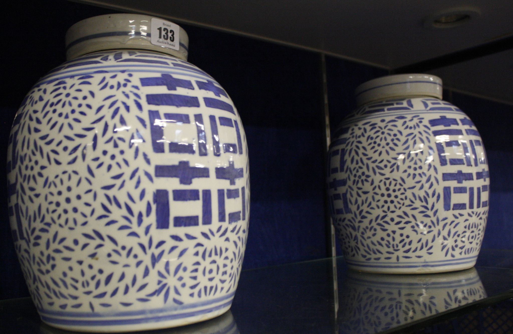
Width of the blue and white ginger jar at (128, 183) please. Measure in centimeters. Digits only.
18.5

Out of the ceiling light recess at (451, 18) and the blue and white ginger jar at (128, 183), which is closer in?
blue and white ginger jar

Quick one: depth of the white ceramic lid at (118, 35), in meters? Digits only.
0.622

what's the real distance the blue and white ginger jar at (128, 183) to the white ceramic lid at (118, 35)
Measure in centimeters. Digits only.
14.0

